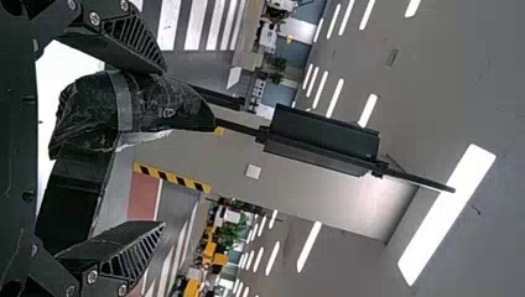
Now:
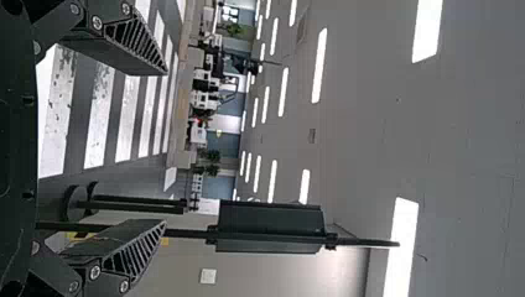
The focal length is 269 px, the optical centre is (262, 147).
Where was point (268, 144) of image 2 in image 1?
[339, 60]
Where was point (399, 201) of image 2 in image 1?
[472, 148]
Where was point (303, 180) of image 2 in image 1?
[368, 105]
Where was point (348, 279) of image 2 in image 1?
[385, 208]
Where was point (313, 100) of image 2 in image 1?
[407, 14]
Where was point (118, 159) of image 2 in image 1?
[187, 47]
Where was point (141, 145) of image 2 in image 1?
[210, 37]
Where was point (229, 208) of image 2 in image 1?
[284, 114]
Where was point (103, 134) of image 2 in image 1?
[175, 17]
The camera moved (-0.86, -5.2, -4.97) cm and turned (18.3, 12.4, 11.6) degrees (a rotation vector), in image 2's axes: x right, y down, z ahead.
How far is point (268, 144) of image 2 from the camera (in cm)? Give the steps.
Same point in image 1: (339, 60)
Lens distortion: small
With the camera's turn undone = (339, 60) rotated by (-18.3, -12.4, -11.6) degrees = (267, 143)
Parallax in x = 267 - 268 = -1 px, too small to triangulate
Depth: about 785.2 cm
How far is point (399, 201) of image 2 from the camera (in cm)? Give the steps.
Same point in image 1: (472, 148)
Lens distortion: small
With the camera's turn undone = (472, 148) rotated by (-18.3, -12.4, -11.6) degrees = (400, 197)
Parallax in y = 197 - 201 = -4 px, too small to triangulate
Depth: about 227.0 cm
